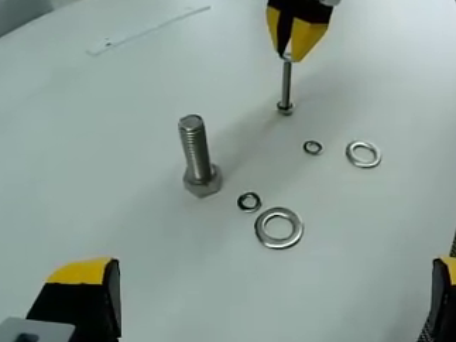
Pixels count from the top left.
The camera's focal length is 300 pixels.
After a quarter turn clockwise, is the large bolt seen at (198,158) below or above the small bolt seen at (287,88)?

above

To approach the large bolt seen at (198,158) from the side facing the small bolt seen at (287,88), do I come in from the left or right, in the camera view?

right

